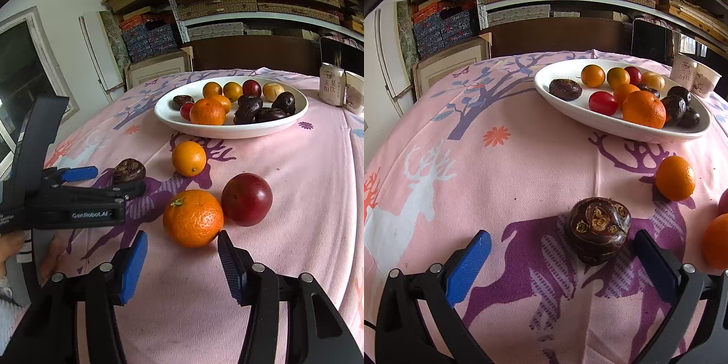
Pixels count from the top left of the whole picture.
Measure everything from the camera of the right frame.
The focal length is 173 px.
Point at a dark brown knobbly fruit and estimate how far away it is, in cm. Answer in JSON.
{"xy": [599, 233], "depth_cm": 9.2}
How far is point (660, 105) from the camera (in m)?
0.14
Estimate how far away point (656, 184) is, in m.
0.12
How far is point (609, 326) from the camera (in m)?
0.08
